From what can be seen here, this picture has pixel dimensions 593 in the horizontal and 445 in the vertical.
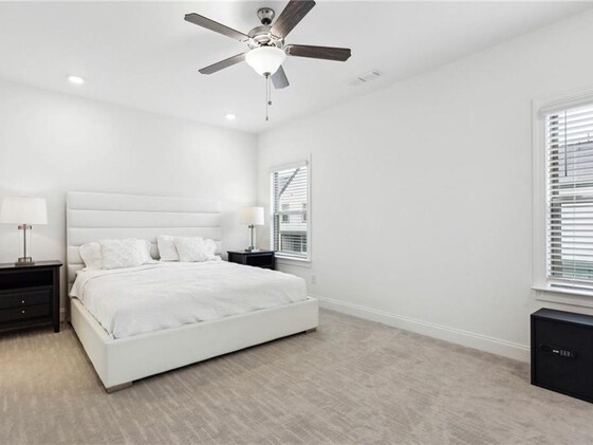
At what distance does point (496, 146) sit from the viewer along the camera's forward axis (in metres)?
3.10

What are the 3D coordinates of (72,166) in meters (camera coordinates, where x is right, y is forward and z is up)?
(-2.79, 4.05, 0.70)

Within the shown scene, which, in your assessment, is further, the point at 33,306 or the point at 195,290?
the point at 33,306

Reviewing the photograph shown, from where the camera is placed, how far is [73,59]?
316 cm

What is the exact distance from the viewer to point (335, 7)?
251 centimetres

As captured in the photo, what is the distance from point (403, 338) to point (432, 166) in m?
1.80

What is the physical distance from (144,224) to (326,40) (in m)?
3.22

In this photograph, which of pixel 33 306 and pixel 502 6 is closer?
pixel 502 6

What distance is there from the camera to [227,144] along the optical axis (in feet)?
18.3

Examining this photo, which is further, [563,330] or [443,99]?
[443,99]

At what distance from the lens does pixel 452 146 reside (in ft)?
11.2

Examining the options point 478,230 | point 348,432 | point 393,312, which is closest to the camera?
point 348,432

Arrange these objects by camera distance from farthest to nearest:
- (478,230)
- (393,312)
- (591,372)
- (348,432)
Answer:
(393,312), (478,230), (591,372), (348,432)

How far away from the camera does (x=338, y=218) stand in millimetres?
4518

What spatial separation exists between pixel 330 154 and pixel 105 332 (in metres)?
3.38

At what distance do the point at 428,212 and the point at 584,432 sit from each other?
2.08 meters

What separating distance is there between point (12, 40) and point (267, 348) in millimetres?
3563

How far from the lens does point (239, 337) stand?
297 centimetres

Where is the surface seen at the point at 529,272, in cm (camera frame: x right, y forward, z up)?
(194, 292, -42)

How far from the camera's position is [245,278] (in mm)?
3361

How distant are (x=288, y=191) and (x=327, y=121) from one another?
1.31 metres

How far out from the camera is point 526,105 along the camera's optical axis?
9.61 feet

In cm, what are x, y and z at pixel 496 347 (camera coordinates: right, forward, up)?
(177, 308, -111)
